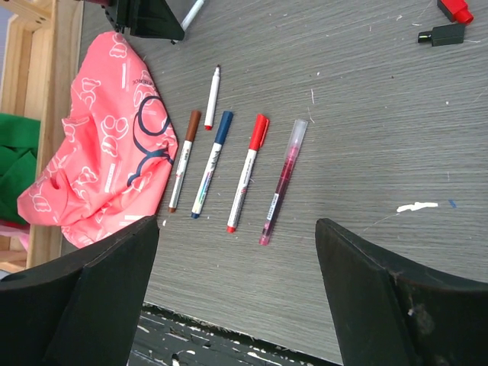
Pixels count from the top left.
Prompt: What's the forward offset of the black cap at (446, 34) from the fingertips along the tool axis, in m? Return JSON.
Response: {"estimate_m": 0.176}

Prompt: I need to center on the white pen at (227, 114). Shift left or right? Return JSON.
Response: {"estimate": "left"}

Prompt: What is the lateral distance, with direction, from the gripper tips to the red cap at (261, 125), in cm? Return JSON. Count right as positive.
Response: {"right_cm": 2.7}

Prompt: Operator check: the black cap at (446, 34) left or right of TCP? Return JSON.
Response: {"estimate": "right"}

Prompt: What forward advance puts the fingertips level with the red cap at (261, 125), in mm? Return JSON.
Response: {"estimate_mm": 190}

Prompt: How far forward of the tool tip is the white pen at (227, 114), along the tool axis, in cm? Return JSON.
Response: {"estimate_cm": 22.3}

